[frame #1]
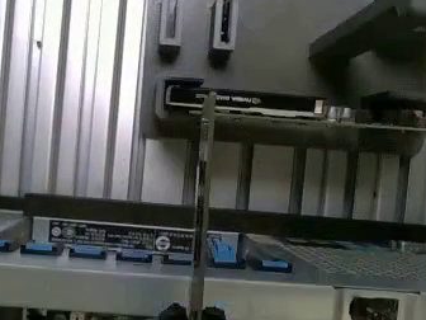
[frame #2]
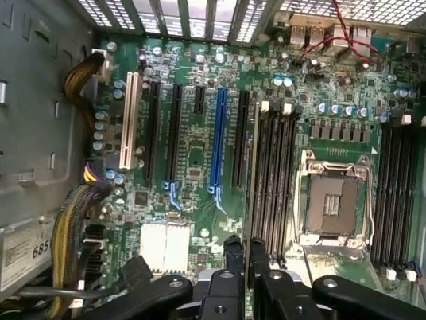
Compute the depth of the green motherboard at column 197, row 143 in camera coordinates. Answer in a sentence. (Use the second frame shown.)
It's 0.297 meters away.
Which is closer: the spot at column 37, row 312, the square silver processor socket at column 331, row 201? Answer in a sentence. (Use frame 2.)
Pretty sure it's the spot at column 37, row 312.
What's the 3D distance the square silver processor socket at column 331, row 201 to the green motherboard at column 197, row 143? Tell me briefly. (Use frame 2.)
0.142 meters or so.
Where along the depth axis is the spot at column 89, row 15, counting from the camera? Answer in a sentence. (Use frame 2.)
It's roughly 0.257 meters from the lens.
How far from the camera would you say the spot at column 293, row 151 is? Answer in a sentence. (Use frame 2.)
Its depth is about 0.295 meters.
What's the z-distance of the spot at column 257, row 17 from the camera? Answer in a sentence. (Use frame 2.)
Its depth is about 0.232 meters.
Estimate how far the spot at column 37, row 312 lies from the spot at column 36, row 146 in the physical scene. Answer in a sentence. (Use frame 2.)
The distance is about 0.125 meters.
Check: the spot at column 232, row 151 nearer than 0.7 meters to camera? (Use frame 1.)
yes
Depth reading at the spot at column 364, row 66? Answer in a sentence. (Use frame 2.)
The spot at column 364, row 66 sits about 0.291 meters away.
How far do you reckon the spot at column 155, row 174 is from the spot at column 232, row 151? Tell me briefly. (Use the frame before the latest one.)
Estimated: 0.059 meters.
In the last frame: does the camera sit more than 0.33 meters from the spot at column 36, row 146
no
